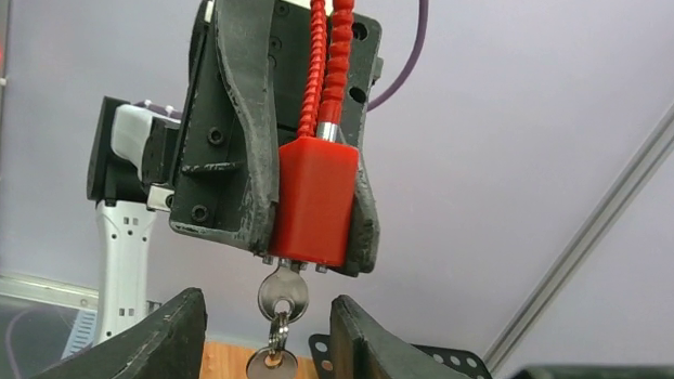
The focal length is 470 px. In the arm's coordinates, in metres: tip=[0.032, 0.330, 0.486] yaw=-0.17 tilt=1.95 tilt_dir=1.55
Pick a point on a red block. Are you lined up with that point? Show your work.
Red block: pixel (314, 204)
Spot straight below the gripper: (266, 300)
Offset right in the picture ~ -0.001 m
Offset up in the picture ~ -0.018 m, ignoring height (the point only appears above the landing spot because of the viewpoint)
Picture right, in the arm's axes = (cos(yaw), sin(yaw)) = (cos(-0.17), sin(-0.17)) = (0.986, -0.169)
Picture up, in the arm's axes = (-sin(yaw), cos(yaw)) = (0.169, 0.986)
Move = offset right * picture right + offset up * picture up = -0.001 * (0.986, -0.169) + (-0.018) * (0.169, 0.986) = (-0.004, -0.018) m
Target = tip + move = (0.032, 0.330) + (-0.004, -0.018) = (0.028, 0.312) m
Length of the move = sqrt((-0.004)**2 + (-0.018)**2) = 0.018 m
Lined up (within 0.02 m)? 0.018 < 0.02, so yes
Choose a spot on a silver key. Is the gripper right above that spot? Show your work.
Silver key: pixel (283, 295)
Spot straight below the gripper: (266, 300)
Offset right in the picture ~ 0.000 m
Offset up in the picture ~ -0.019 m
Picture right, in the arm's axes = (cos(yaw), sin(yaw)) = (cos(-0.17), sin(-0.17)) = (0.986, -0.169)
Picture up, in the arm's axes = (-sin(yaw), cos(yaw)) = (0.169, 0.986)
Move = offset right * picture right + offset up * picture up = 0.000 * (0.986, -0.169) + (-0.019) * (0.169, 0.986) = (-0.003, -0.019) m
Target = tip + move = (0.032, 0.330) + (-0.003, -0.019) = (0.029, 0.311) m
Length of the move = sqrt((-0.003)**2 + (-0.019)**2) = 0.019 m
Lined up (within 0.02 m)? 0.019 < 0.02, so yes
